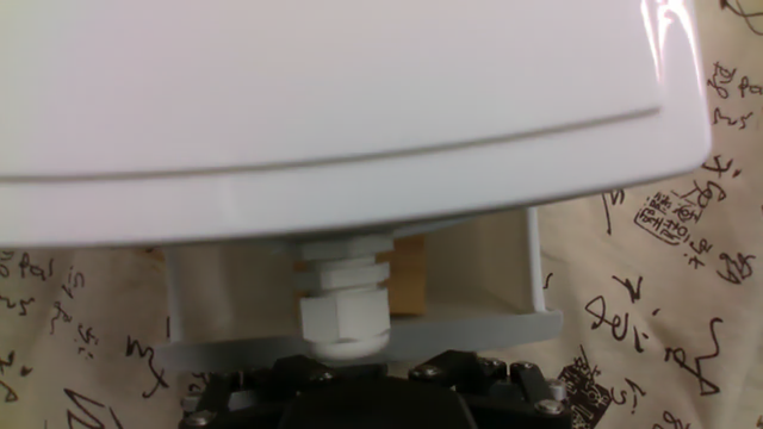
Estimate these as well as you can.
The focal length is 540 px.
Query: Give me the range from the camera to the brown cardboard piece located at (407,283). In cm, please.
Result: around 24.7 centimetres
